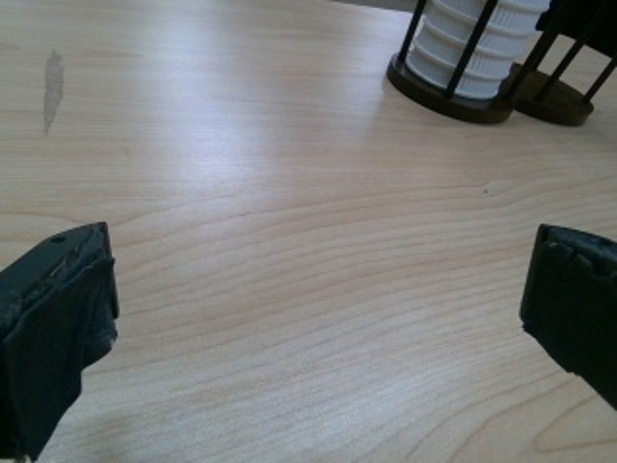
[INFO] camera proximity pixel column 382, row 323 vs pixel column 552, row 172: pixel column 382, row 323
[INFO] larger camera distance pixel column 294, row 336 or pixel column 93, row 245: pixel column 294, row 336
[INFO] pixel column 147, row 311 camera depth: 0.14 metres
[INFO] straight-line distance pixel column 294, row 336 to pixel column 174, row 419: 0.05 metres
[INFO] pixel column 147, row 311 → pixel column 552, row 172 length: 0.28 metres
